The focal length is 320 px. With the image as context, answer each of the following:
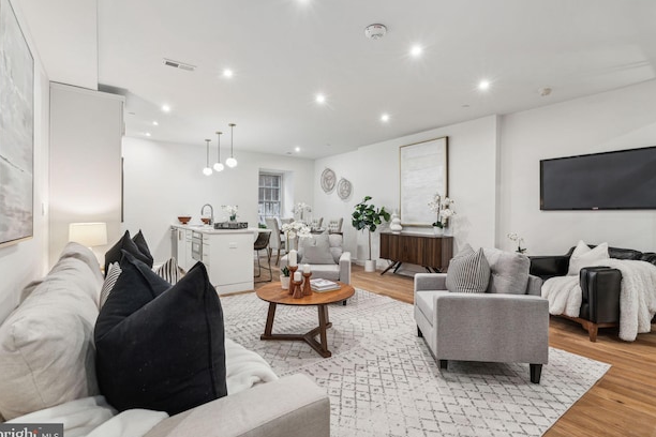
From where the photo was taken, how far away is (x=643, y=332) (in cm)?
292

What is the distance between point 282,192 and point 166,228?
301 centimetres

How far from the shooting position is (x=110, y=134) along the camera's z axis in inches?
142

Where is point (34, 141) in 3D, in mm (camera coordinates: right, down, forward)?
(-2073, -543, 2288)

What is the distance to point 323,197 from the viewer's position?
8324mm

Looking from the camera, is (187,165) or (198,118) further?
(187,165)

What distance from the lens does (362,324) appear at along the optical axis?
11.0ft

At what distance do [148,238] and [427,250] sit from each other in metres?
5.29

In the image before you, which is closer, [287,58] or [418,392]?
[418,392]

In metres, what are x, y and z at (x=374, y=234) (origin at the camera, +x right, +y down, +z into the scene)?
(0.98, 0.32, 6.67)

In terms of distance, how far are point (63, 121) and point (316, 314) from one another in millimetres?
3391

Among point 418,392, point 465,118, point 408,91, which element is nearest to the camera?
point 418,392

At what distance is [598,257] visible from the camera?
3319 millimetres

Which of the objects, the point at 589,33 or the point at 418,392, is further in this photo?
the point at 589,33

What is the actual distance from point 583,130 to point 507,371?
3.24 meters

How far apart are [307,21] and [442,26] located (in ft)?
3.37

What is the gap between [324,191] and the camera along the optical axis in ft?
27.2

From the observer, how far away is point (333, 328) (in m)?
3.21

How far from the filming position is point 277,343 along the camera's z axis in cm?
287

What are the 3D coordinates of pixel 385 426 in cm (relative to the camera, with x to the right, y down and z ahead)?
(32, 115, 175)

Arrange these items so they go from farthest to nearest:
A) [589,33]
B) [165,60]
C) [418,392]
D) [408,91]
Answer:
[408,91], [165,60], [589,33], [418,392]

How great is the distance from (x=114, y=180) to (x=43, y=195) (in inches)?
28.1

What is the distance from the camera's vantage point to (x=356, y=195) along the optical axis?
23.7 feet
